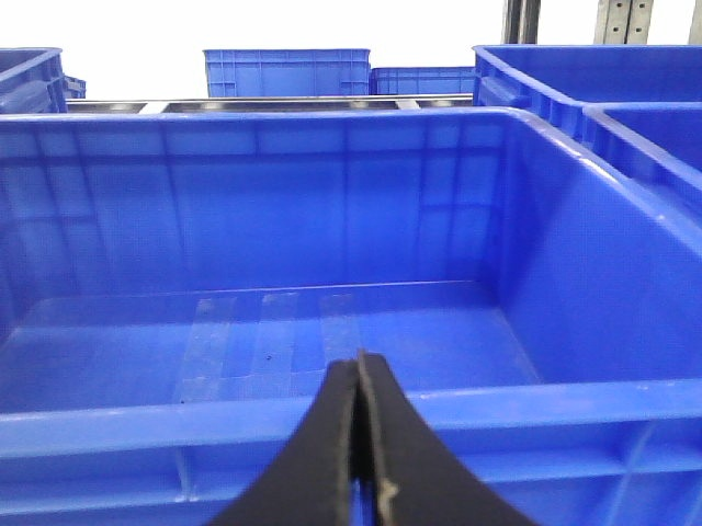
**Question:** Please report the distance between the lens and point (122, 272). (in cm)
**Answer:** 44 centimeters

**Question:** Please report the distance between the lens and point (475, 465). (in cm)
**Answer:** 16 centimeters

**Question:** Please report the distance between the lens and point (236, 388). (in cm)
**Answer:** 37 centimeters

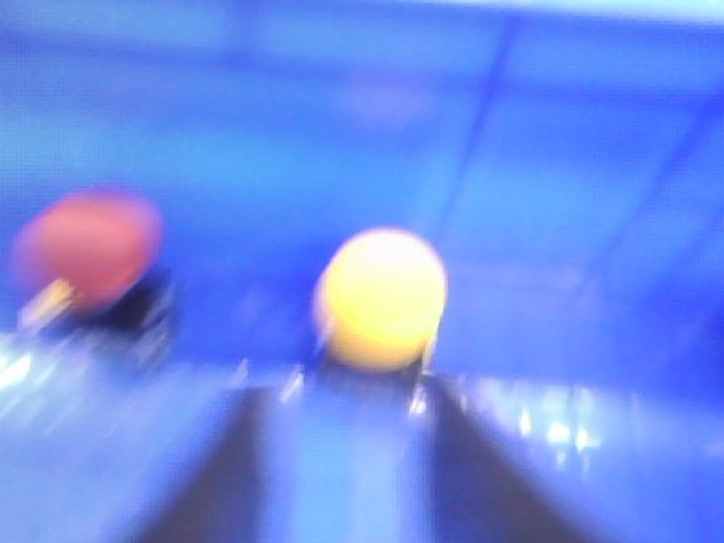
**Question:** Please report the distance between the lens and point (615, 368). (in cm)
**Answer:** 32 centimeters

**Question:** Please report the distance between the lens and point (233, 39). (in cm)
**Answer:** 21 centimeters

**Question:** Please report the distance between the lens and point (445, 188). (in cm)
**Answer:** 26 centimeters

